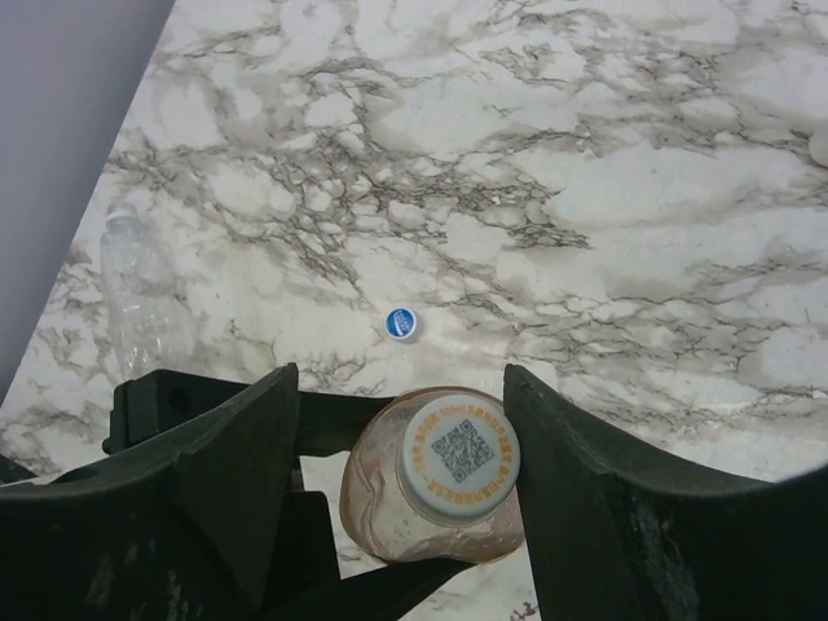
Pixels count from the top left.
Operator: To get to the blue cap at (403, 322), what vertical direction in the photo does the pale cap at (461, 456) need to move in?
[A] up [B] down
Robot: [A] up
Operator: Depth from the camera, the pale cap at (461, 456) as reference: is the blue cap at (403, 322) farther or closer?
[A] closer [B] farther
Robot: [B] farther
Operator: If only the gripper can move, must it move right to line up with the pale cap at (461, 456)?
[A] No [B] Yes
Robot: [B] Yes
